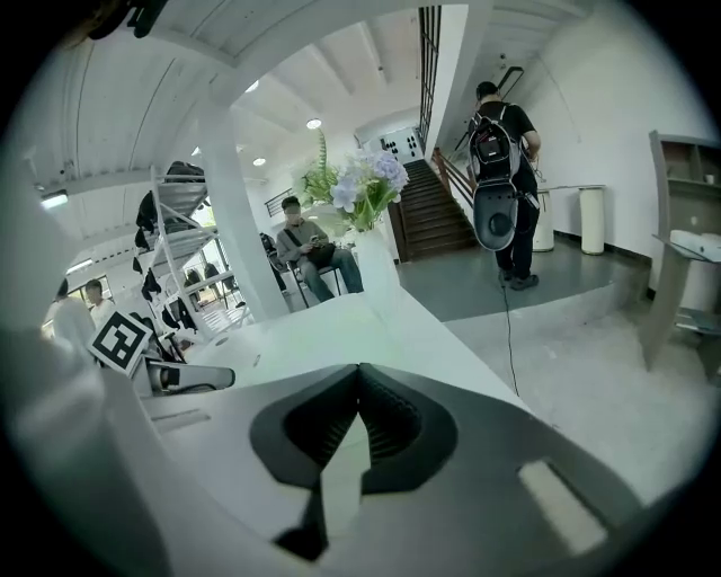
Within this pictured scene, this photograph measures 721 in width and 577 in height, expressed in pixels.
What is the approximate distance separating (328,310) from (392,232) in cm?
232.9

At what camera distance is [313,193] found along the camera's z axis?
11.14 inches

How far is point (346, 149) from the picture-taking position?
555.1 centimetres

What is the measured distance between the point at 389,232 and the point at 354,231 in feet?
8.112

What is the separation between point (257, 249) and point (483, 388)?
5.126 ft

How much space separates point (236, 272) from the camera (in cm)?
119.5

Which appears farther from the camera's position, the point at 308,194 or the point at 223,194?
the point at 223,194

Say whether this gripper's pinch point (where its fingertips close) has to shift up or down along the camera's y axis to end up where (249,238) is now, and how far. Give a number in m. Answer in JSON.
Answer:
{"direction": "up", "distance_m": 0.422}

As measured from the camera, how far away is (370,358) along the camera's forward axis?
0.955 ft

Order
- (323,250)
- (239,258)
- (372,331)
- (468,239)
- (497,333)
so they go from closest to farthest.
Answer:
(372,331) < (497,333) < (239,258) < (323,250) < (468,239)

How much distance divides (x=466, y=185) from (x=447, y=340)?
10.484 ft

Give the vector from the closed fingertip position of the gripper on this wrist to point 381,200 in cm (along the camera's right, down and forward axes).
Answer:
(3.7, -18.3, 14.1)

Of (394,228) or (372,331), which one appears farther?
(394,228)

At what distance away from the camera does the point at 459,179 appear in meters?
2.656

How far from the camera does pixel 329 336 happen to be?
0.402 metres

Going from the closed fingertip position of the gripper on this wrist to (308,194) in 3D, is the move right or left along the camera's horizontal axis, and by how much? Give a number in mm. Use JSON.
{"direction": "left", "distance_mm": 92}

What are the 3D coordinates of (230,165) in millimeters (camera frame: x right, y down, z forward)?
(-1094, -987, 1031)

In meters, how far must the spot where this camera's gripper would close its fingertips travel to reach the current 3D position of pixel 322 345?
0.292

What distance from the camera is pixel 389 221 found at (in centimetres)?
257.5

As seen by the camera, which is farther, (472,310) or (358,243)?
(472,310)

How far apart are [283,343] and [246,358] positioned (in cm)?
11.7

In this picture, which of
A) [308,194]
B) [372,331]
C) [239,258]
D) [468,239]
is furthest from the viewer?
[468,239]

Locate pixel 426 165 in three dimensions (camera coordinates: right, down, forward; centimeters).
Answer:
(199.5, -368.5, 447.7)

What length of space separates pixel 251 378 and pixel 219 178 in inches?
59.02

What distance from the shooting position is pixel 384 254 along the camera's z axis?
0.310m

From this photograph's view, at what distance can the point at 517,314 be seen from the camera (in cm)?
86.5

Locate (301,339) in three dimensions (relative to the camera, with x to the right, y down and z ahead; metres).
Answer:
(-0.159, 0.147, 0.421)
